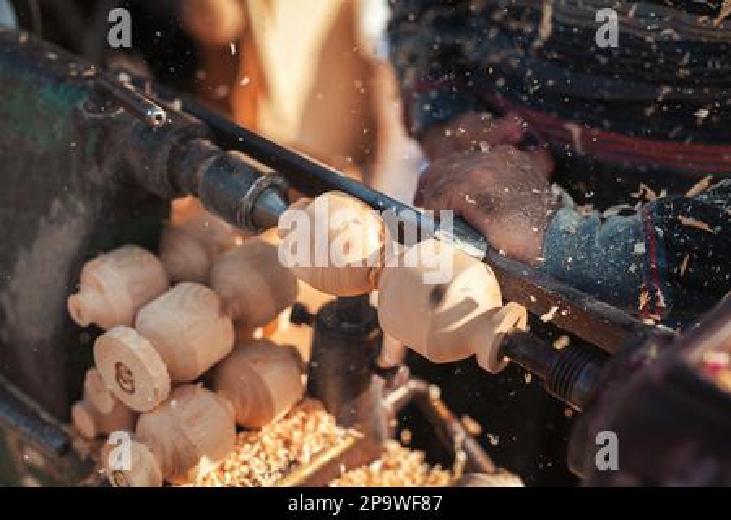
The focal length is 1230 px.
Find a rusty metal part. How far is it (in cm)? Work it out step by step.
Location: (134, 103)
Endpoints: (98, 78), (166, 122)
Size in pixels = √((166 - 98)² + (122 - 78)²) = 81 px
True size ≈ 6.6 cm
Distance from the camera = focal length · true size / size in pixels = 1230 · 6.6 / 81 = 100.2 cm
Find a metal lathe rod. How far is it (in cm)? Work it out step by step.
Location: (462, 236)
Endpoints: (135, 80), (632, 333)
Size in pixels = √((632 - 135)² + (333 - 80)²) = 558 px
True size ≈ 43.0 cm
Distance from the camera = focal length · true size / size in pixels = 1230 · 43.0 / 558 = 94.8 cm
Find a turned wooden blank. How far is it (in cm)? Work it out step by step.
Location: (445, 306)
Endpoints: (382, 273), (523, 325)
Size in pixels = √((523 - 382)² + (325 - 273)²) = 150 px
True size ≈ 11.3 cm
Distance from the camera = focal length · true size / size in pixels = 1230 · 11.3 / 150 = 92.7 cm
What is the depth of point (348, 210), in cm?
96.1
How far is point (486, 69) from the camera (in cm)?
142.5
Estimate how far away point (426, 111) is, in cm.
145.6
